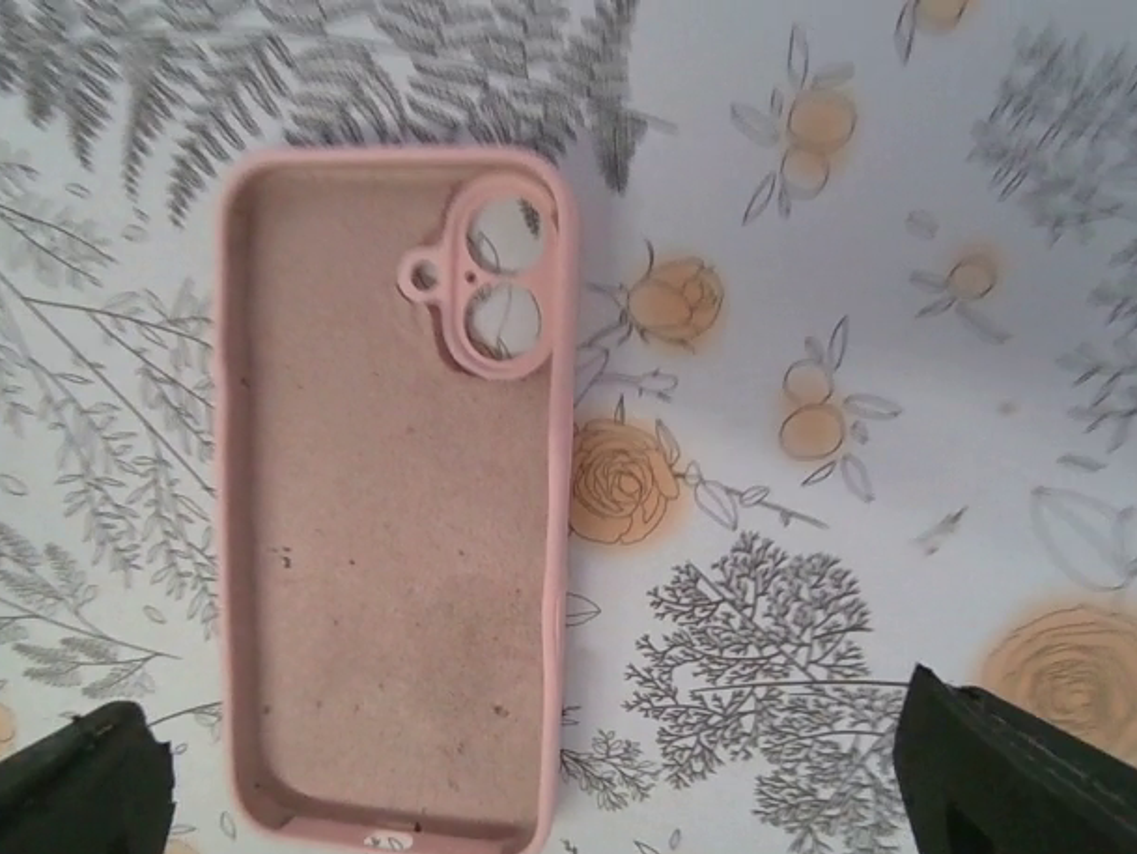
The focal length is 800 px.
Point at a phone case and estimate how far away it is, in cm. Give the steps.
Pixel: (393, 425)
Edge pixels: (377, 849), (402, 149)
Apparent span = sqrt((402 - 377)^2 + (849 - 149)^2) = 700 px
Real span: about 15.8 cm
Depth = focal length * real span / apparent span = 800 * 15.8 / 700 = 18.1 cm
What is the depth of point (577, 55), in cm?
16.2
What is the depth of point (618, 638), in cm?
17.6
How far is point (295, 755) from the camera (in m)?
0.190
